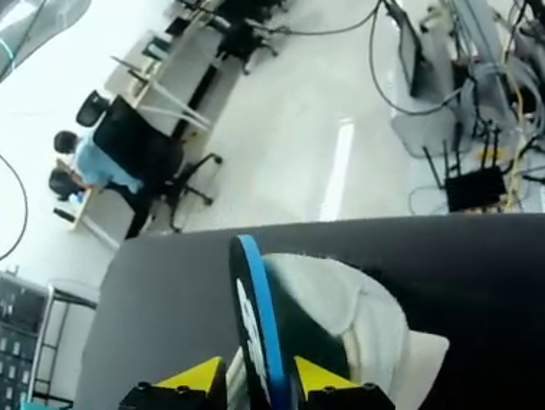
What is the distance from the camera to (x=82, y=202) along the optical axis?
6.637ft

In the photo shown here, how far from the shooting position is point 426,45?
0.883m

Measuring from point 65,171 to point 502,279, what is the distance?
2.951 meters

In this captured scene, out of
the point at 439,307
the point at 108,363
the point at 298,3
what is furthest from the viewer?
the point at 298,3

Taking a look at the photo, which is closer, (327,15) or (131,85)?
(327,15)

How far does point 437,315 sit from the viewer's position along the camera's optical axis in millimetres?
162

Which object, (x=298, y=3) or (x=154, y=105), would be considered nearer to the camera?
(x=154, y=105)

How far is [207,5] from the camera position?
3.026 m

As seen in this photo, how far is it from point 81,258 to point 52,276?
0.349 metres

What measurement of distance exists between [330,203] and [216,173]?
117.0 cm

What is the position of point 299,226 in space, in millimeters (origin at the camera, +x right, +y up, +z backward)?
(26, -21, -292)

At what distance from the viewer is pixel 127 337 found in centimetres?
44.9

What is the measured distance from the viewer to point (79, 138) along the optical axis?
1863 millimetres

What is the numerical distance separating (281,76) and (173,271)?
2226 mm

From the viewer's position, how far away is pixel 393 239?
0.705 ft

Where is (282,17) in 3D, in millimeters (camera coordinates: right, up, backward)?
(143, 2231, -3116)

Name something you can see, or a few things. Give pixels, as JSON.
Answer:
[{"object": "insole", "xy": [260, 321]}]

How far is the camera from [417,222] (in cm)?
20.7
